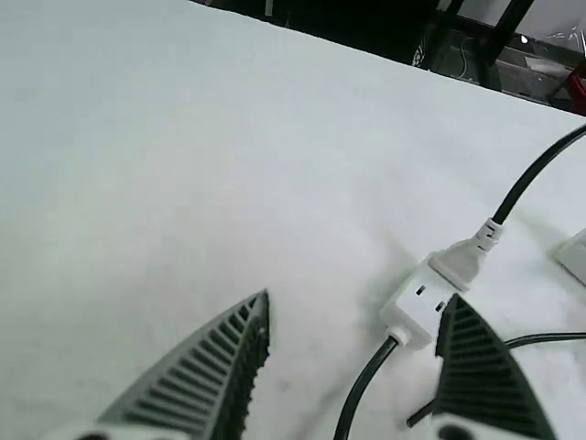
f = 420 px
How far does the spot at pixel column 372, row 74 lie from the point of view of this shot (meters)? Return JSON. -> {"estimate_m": 0.287}
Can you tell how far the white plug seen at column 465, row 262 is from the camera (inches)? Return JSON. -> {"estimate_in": 7.4}
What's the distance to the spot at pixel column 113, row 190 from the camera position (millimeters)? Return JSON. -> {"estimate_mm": 210}
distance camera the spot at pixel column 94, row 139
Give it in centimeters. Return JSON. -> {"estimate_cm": 22.2}
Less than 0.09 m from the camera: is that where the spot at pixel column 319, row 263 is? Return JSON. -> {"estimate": false}
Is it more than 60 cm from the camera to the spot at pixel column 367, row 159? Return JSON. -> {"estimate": false}
